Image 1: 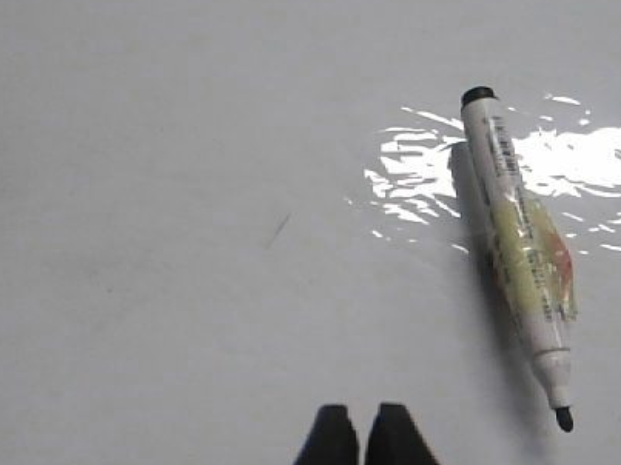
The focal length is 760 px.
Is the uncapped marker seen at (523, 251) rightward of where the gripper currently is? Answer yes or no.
yes

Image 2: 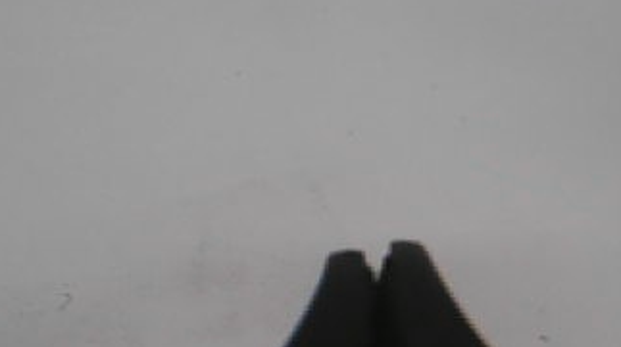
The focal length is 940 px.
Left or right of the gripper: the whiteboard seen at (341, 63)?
left

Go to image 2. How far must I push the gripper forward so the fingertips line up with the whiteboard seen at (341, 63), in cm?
15.4

